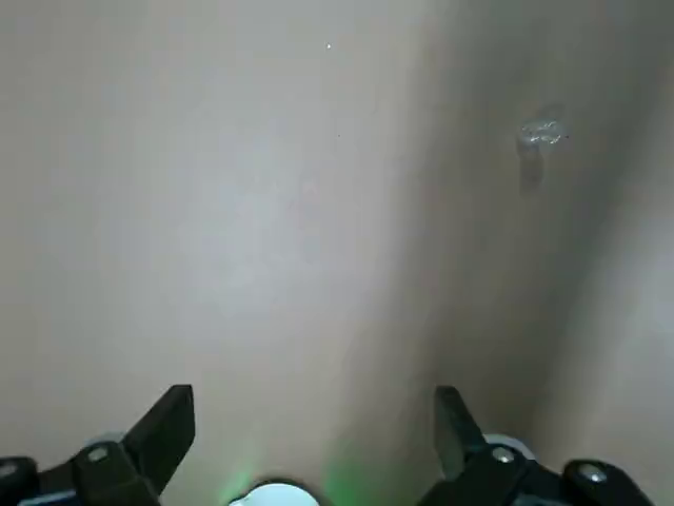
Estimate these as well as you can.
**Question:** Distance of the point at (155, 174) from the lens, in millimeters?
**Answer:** 563 mm from the camera.

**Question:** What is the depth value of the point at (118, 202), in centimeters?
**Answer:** It's 57.6 cm away.

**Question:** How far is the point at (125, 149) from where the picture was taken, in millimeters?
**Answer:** The camera is 555 mm from the point at (125, 149).

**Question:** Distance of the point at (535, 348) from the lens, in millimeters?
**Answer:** Looks like 620 mm.

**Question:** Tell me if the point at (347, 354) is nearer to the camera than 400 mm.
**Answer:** no

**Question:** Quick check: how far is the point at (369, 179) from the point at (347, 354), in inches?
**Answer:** About 10.6 in apart.

